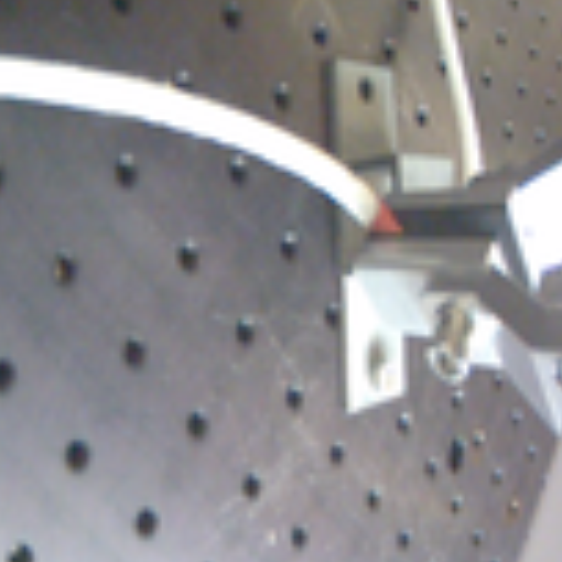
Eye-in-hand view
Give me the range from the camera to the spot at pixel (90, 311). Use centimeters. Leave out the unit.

14

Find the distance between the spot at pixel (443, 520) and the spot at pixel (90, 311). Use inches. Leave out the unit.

6

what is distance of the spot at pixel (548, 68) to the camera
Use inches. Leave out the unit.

11

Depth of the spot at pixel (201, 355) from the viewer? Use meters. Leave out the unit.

0.15

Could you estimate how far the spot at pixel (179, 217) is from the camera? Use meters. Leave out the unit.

0.15

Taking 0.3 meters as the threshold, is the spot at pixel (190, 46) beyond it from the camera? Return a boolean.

False

